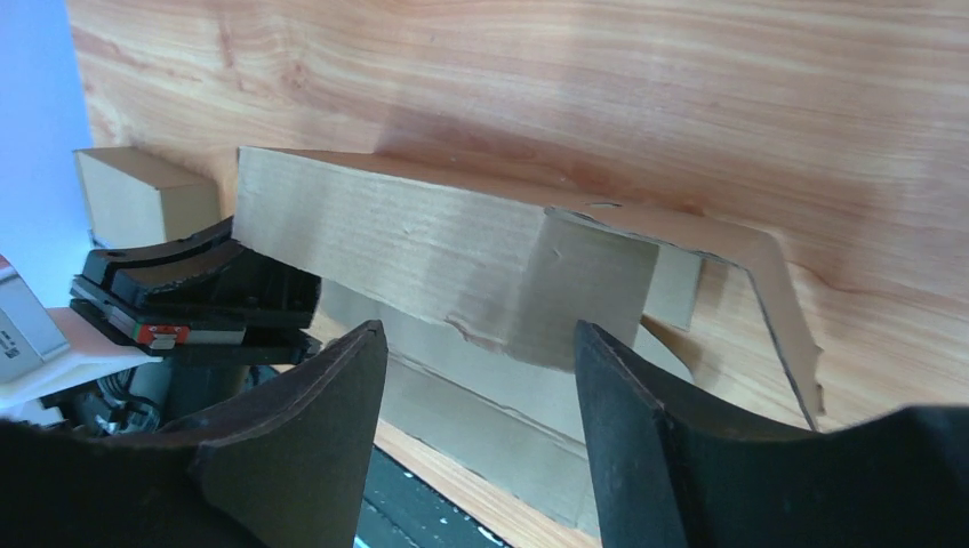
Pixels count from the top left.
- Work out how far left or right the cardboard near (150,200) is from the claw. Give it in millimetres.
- 280 mm left
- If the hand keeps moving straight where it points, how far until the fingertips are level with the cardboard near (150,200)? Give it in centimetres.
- 23.3 cm
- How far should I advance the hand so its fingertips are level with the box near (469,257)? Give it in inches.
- 1.0 in
